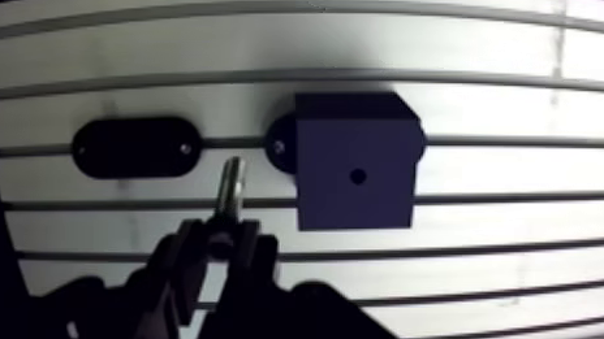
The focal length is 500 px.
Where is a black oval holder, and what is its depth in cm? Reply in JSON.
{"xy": [126, 148], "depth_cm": 34.7}
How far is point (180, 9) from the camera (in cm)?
33.1
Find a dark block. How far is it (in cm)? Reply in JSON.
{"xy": [359, 131], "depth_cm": 29.5}
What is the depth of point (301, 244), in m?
0.41
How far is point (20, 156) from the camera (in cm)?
36.5
